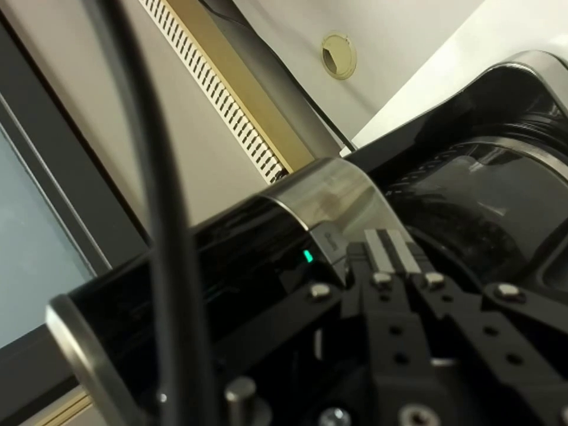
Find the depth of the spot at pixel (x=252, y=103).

68.6 cm

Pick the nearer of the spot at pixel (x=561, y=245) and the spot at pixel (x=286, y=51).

the spot at pixel (x=561, y=245)

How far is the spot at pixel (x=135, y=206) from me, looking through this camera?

60.7 cm

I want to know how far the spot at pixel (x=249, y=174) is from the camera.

71.5 cm

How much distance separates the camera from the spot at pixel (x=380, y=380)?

8.1 cm

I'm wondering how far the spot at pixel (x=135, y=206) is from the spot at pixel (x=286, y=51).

36.2 cm

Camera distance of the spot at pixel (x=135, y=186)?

60.9 cm

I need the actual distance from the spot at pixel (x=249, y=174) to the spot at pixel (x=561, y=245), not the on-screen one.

53.4 cm

